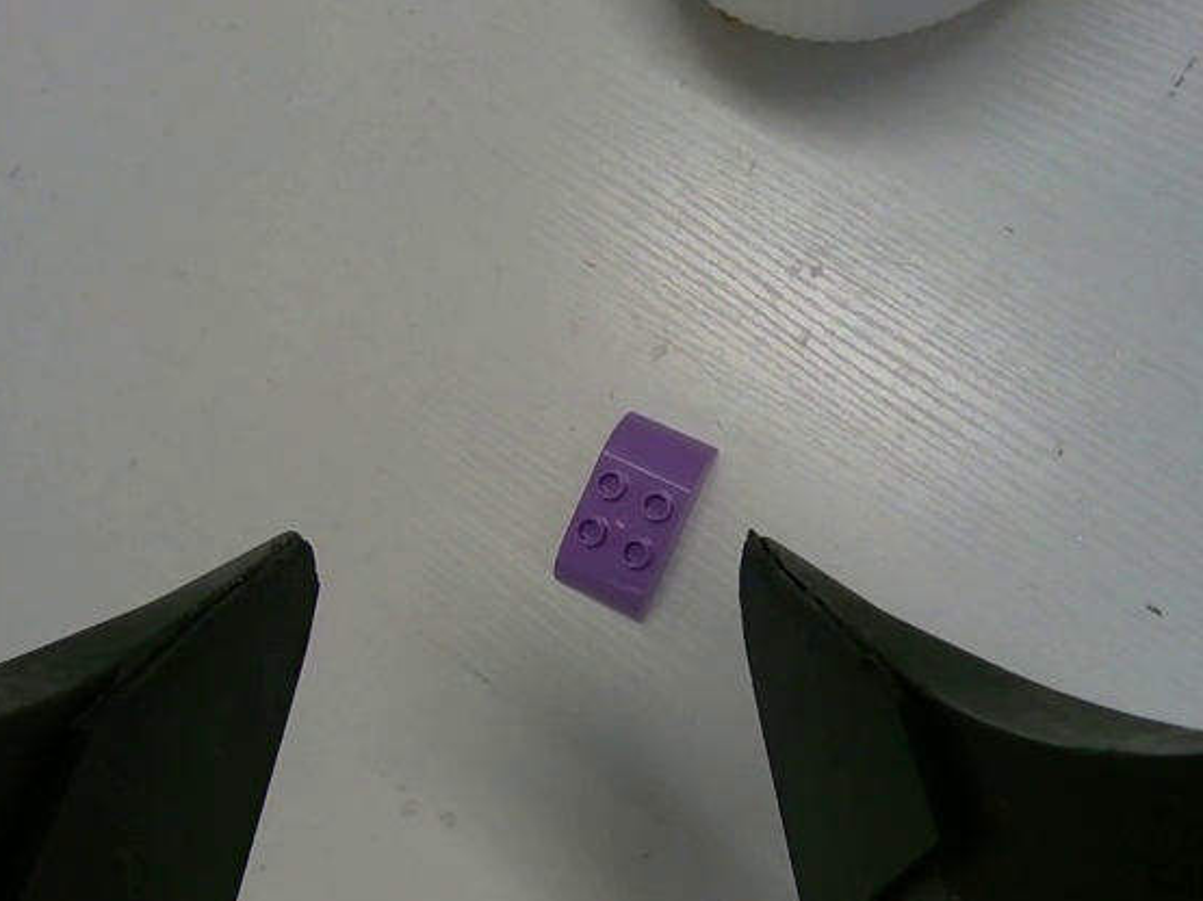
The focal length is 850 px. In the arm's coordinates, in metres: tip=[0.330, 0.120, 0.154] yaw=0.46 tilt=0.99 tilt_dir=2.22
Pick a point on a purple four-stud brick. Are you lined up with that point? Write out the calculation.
Purple four-stud brick: pixel (640, 518)
Spot straight below the gripper: (647, 544)
Gap right in the picture ≈ -0.003 m
Gap up in the picture ≈ 0.008 m
Picture right, in the arm's axes = (cos(yaw), sin(yaw)) = (cos(0.46), sin(0.46)) = (0.896, 0.444)
Picture up, in the arm's axes = (-sin(yaw), cos(yaw)) = (-0.444, 0.896)
Move = gap right × picture right + gap up × picture up = -0.003 × (0.896, 0.444) + 0.008 × (-0.444, 0.896) = (-0.006, 0.006) m
Target = tip + move = (0.330, 0.120) + (-0.006, 0.006) = (0.324, 0.126) m
Length of the move = √((-0.006)² + 0.006²) = 0.008 m
Lined up (within 0.02 m)? 0.008 < 0.02, so yes
